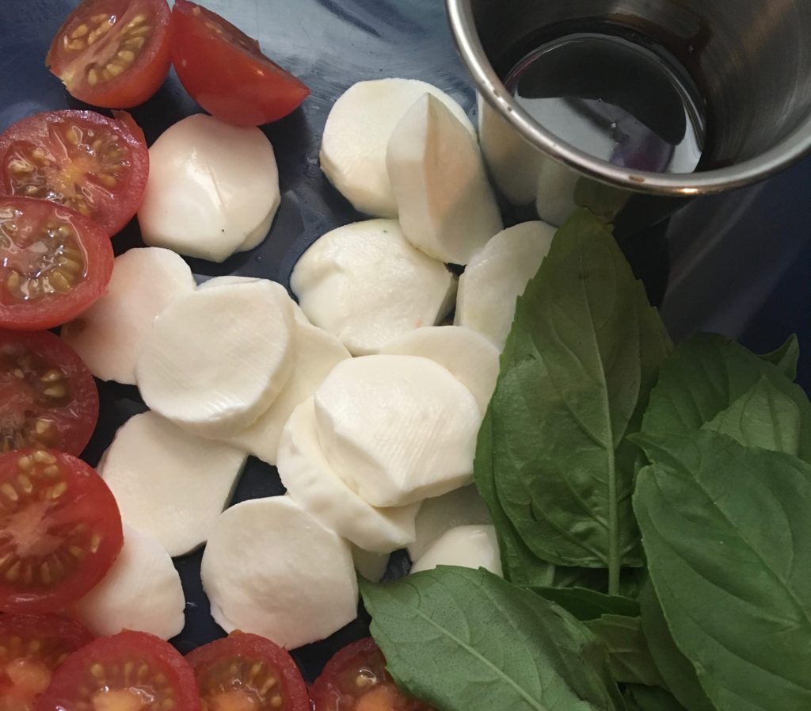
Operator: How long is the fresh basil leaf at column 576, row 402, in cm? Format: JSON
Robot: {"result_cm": 6.5}
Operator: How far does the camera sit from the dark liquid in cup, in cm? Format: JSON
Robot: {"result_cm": 26.5}
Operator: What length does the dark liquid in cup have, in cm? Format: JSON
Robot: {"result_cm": 4.1}
